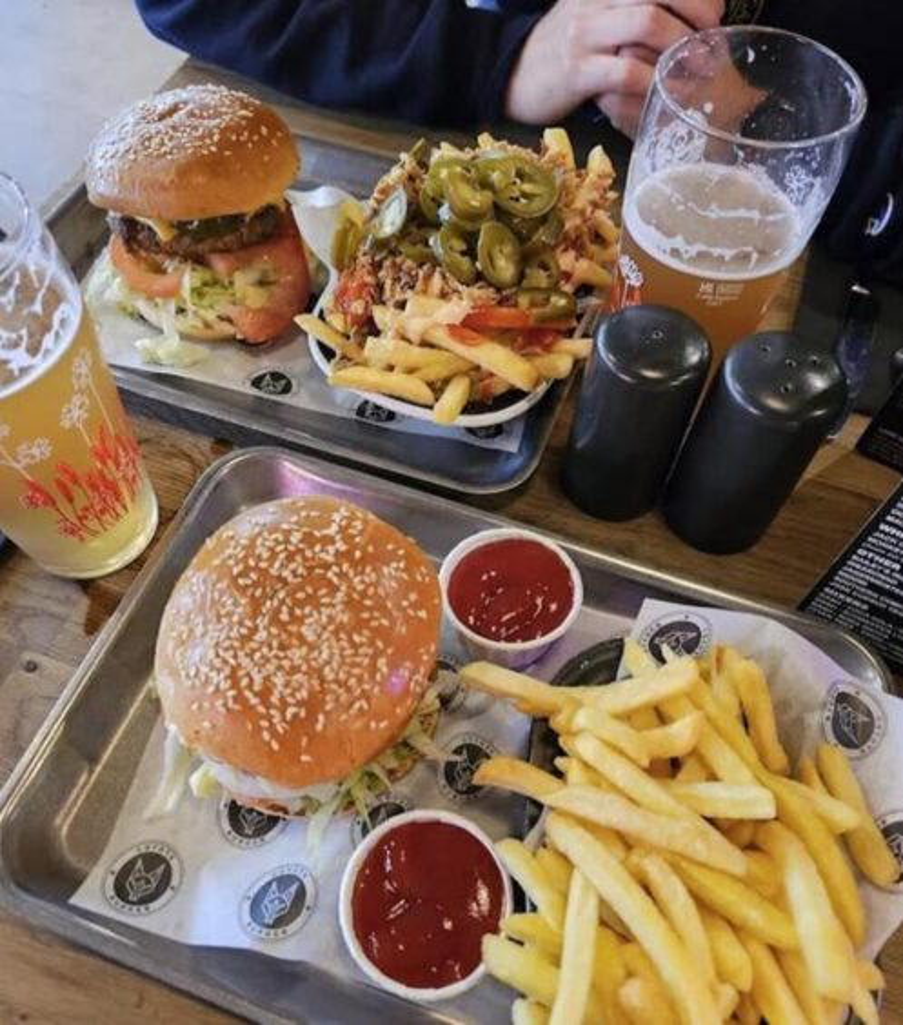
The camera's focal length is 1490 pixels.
the stainless steel tray at column 306, row 424/the black pepper shaker at column 753, row 440 farther from lens ... the stainless steel tray
the burger with sesame seeds on metal tray at column 300, row 660 z-depth ... 20.1 inches
distance camera to the surface at column 480, row 442 ... 25.4 inches
real distance the burger with sesame seeds on metal tray at column 300, row 660 to the glass of pale beer at column 731, row 173 ... 10.3 inches
depth at the surface at column 291, row 29 ... 29.4 inches
range to the glass of pale beer at column 731, row 173 ... 23.3 inches
